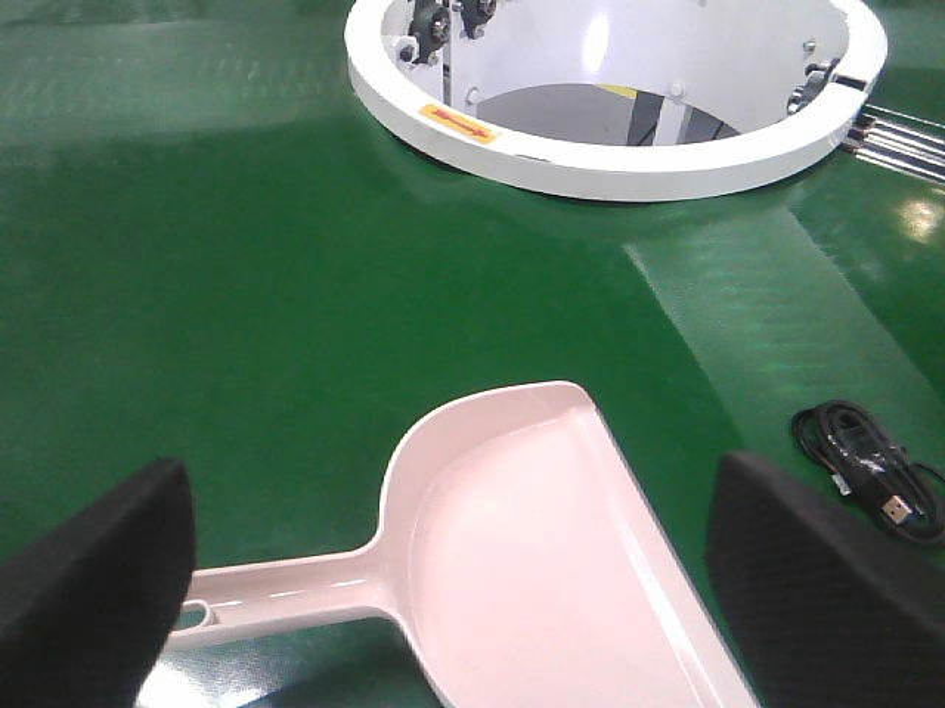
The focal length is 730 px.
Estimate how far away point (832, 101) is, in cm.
70.7
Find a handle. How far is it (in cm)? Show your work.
Position in the image: (284, 596)
Endpoints: (266, 563), (277, 631)
Size in the image = sqrt((277 - 266)**2 + (631 - 563)**2) = 69 px
Real size ~ 2.9 cm
Distance from the camera = focal length * real size / size in the image = 730 * 2.9 / 69 = 30.7 cm
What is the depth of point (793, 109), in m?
0.794
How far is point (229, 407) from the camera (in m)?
0.486
